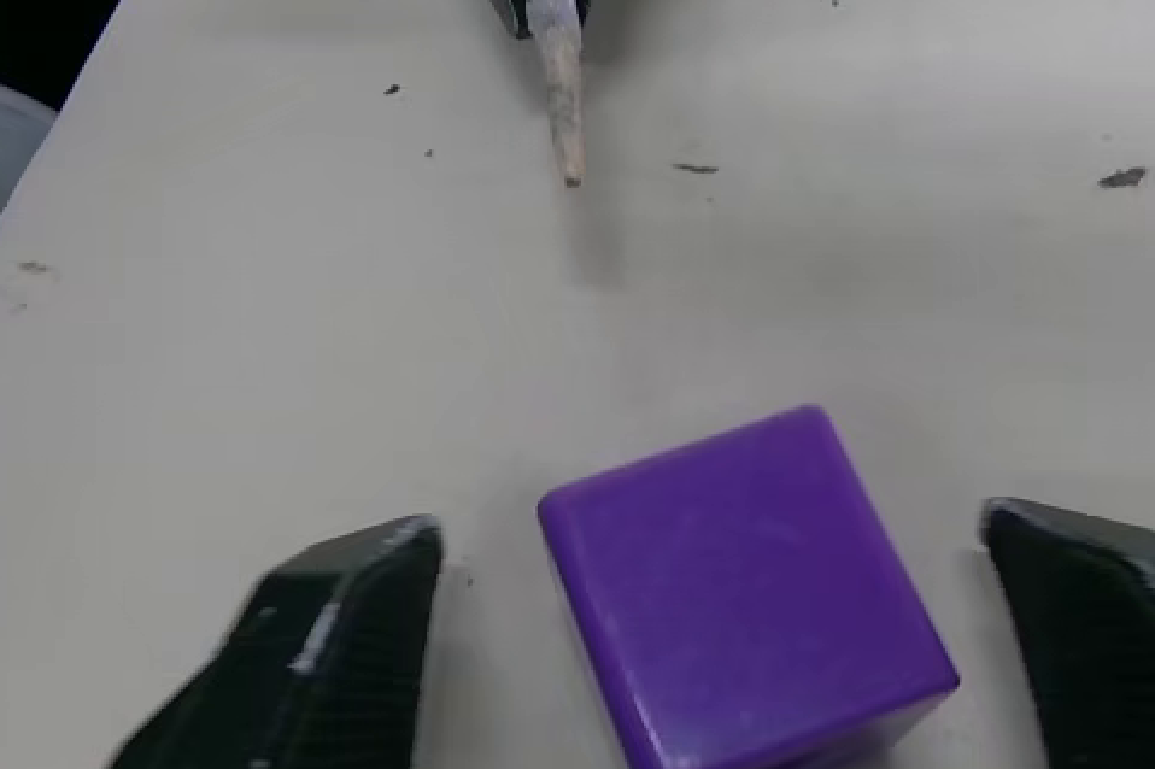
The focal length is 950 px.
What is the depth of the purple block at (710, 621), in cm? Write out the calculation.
Real size ≈ 2.8 cm
Edge pixels: (595, 667), (894, 550)
Size in pixels = √((894 - 595)² + (667 - 550)²) = 321 px
Depth = focal length × real size / size in pixels = 950 × 2.8 / 321 = 8.3 cm
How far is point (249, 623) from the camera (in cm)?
7.9
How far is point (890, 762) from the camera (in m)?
0.09
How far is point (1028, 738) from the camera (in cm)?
9.3
